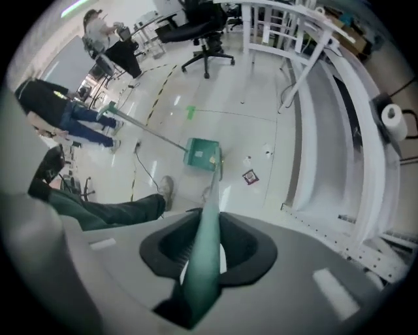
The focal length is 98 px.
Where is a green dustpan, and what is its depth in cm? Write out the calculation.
Location: (201, 153)
Endpoints: (199, 167), (203, 139)
Size in the image = sqrt((203 - 199)^2 + (167 - 139)^2) = 28 px
Actual size ≈ 23.6 cm
Depth = focal length * actual size / size in the image = 98 * 23.6 / 28 = 82.6 cm
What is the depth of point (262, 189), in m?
0.689
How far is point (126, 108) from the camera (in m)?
1.181
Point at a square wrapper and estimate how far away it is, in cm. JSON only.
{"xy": [249, 176], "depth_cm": 70.3}
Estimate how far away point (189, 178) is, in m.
0.817
